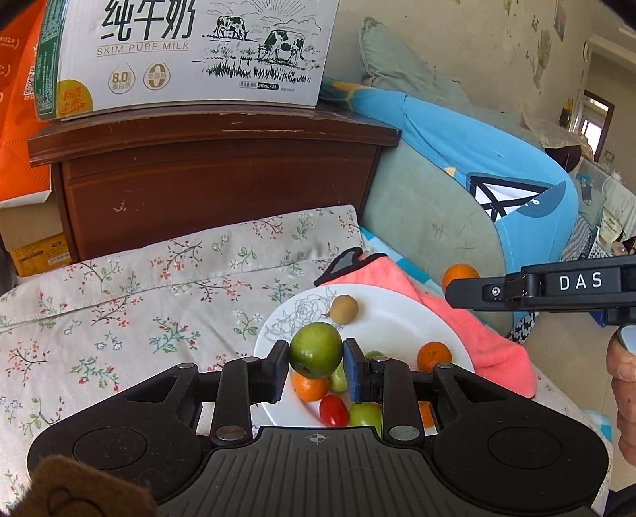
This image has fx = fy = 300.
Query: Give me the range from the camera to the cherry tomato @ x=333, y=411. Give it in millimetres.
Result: About 197 mm
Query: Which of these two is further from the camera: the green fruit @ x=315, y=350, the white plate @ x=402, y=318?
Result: The white plate
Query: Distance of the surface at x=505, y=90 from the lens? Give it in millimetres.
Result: About 1089 mm
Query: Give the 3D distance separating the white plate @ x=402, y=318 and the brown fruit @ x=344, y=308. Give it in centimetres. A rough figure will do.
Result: About 7 cm
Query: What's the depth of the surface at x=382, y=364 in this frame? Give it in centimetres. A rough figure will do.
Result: About 11 cm
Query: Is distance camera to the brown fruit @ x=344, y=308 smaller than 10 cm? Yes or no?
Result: No
